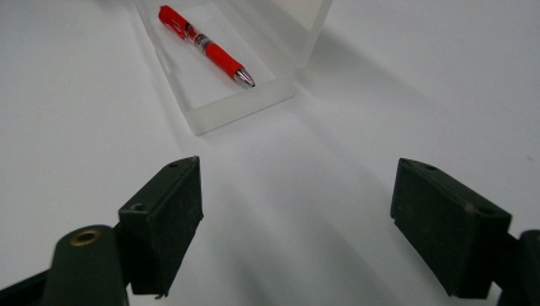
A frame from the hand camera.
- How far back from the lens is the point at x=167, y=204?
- 2.7 in.
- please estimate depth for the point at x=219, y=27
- 9.2 in.
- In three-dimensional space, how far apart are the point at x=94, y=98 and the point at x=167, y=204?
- 6.5 in.
